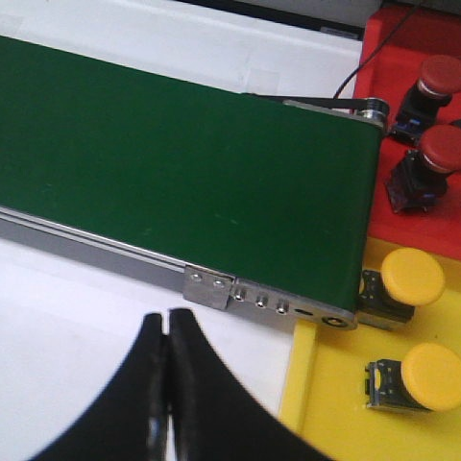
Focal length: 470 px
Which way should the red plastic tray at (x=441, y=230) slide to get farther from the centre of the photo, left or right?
Right.

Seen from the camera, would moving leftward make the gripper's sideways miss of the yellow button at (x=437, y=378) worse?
Yes.

